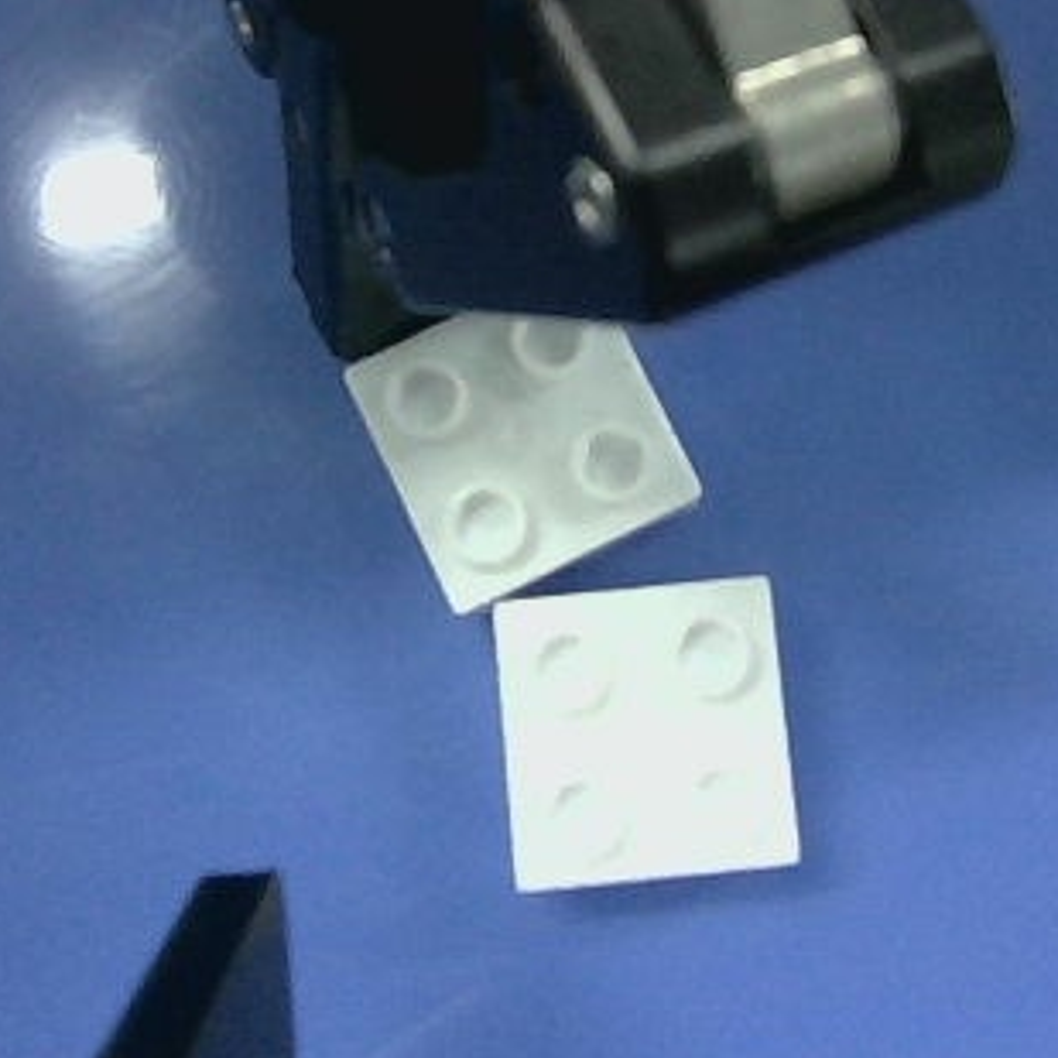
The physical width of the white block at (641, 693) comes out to 31 mm.
